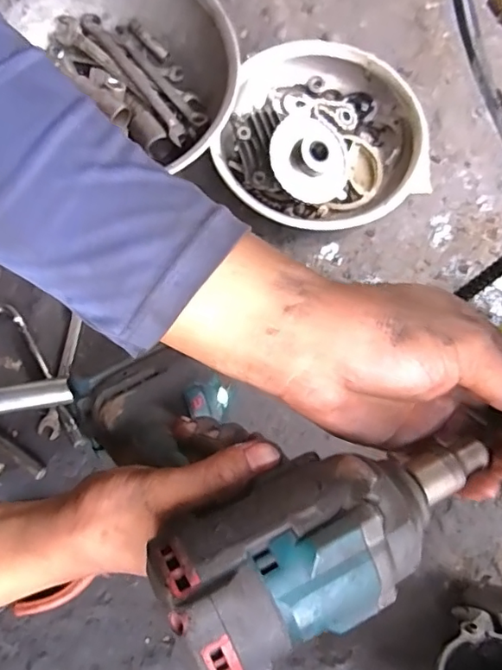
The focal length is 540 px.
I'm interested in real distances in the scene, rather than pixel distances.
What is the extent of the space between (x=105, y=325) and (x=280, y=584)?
13.9 centimetres

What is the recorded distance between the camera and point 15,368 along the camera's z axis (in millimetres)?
499

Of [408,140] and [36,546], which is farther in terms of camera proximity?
[408,140]

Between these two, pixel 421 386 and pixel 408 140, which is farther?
pixel 408 140

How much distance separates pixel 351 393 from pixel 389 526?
57mm

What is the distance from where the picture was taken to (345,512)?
212 millimetres

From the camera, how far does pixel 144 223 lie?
0.746 ft

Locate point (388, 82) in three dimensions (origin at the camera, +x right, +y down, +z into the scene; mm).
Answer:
(139, -259, 606)

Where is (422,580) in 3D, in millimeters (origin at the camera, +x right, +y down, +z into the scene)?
(150, 219, 480)

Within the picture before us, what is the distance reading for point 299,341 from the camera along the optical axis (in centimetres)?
23.1

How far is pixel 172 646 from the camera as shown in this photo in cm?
43.6

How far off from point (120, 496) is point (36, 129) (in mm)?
167

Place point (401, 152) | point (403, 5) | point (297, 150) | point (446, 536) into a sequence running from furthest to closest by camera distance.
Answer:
point (403, 5) > point (401, 152) > point (297, 150) > point (446, 536)

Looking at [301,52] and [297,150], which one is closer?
[297,150]

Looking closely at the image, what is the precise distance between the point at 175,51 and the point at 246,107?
93 mm

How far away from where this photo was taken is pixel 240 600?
0.630 feet

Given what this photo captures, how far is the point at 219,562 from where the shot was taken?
0.199 meters

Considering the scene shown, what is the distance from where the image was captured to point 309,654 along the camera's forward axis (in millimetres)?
450

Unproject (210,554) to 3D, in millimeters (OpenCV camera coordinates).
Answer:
(-16, 85, 202)

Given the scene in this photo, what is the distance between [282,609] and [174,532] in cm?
5.4

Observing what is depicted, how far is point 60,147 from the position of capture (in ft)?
0.744

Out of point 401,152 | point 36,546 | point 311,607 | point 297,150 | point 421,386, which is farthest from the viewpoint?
point 401,152

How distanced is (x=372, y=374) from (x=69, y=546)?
0.552 ft
